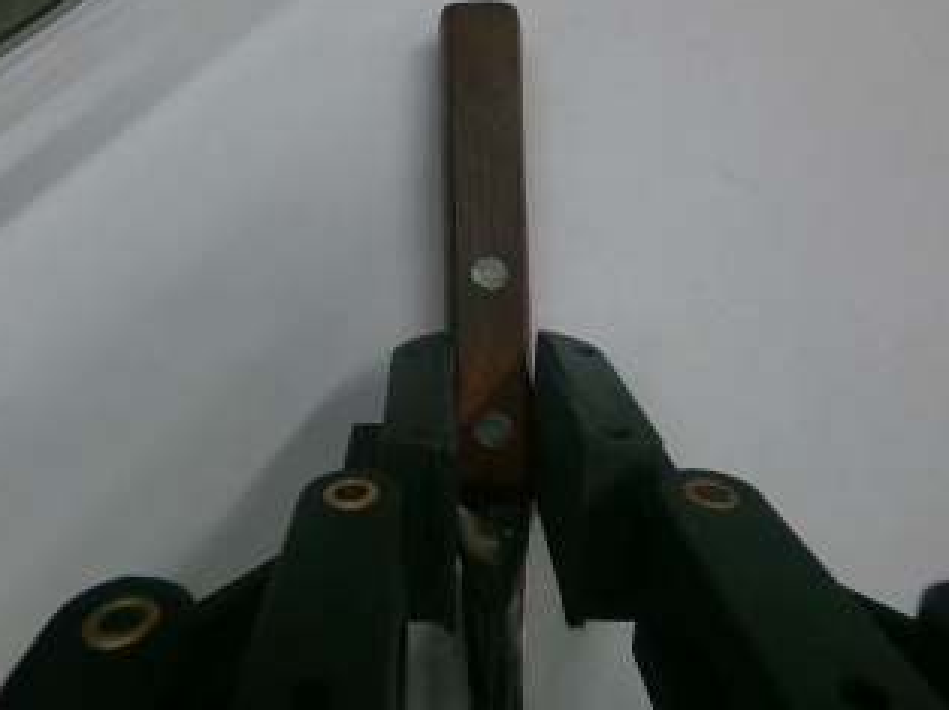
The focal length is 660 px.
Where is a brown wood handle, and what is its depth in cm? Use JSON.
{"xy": [488, 279], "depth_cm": 9.7}
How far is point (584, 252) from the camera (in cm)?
12.9
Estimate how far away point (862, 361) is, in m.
0.124
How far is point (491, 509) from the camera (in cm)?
8.9
